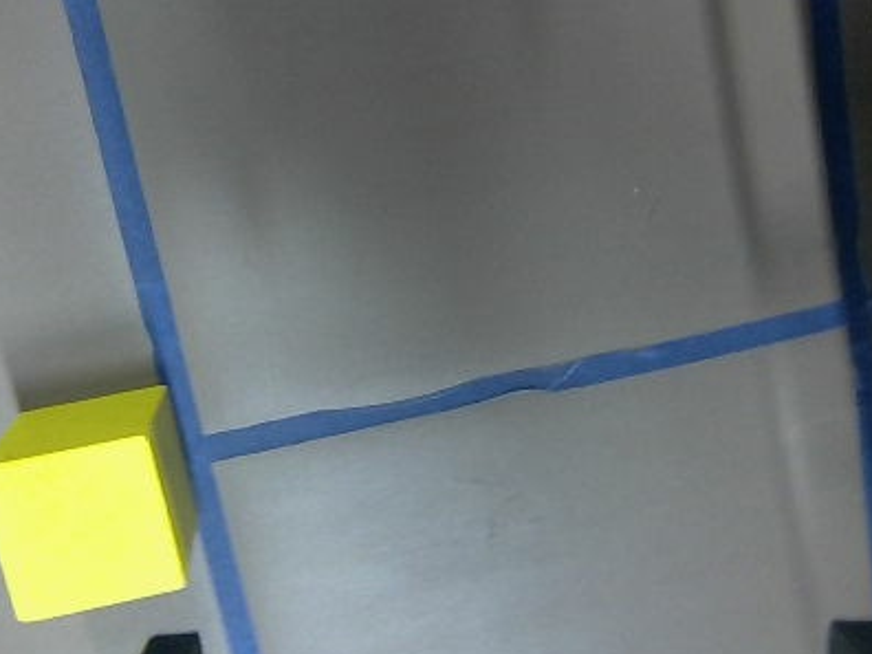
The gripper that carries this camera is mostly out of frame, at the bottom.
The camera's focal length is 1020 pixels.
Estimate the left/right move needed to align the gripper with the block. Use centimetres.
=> 11.3 cm to the left
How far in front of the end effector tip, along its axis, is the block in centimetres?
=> 13.4 cm
